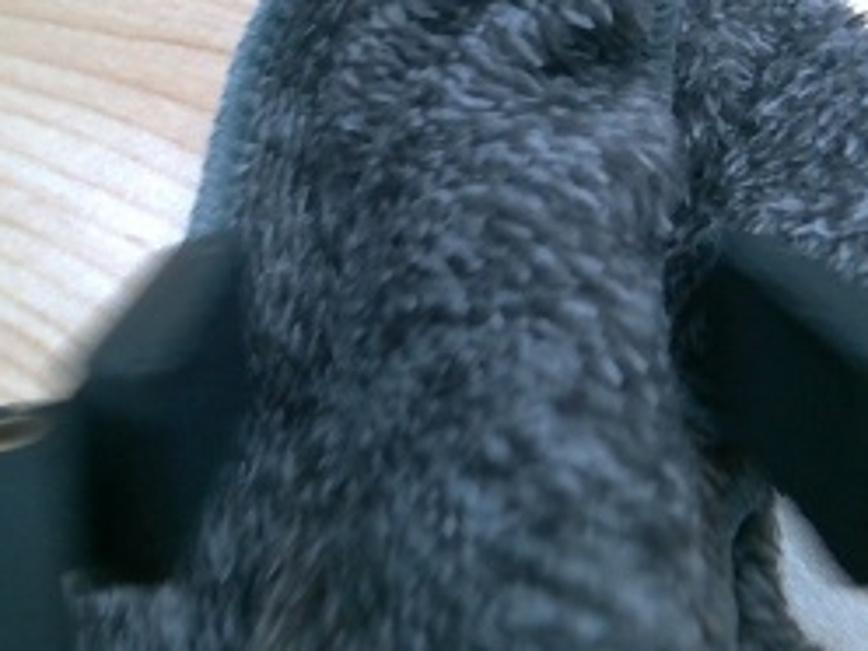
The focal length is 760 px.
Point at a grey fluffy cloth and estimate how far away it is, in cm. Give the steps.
Location: (551, 82)
Endpoints: (214, 134), (776, 552)
Apparent size = √((776 - 214)² + (552 - 134)²) = 700 px
Physical size ≈ 9.3 cm
Depth = focal length · physical size / apparent size = 760 · 9.3 / 700 = 10.1 cm
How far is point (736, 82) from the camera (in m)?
0.123
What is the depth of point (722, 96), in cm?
12.1
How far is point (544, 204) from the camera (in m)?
0.082
